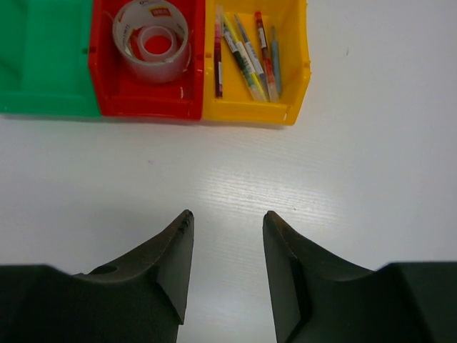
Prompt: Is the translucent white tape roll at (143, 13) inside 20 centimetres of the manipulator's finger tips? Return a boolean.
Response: False

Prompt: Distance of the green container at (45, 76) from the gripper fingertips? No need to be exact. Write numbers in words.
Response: Thirty-four centimetres

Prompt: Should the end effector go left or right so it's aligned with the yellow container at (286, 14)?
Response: Right

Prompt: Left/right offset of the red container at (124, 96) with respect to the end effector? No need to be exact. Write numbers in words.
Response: Left by twelve centimetres

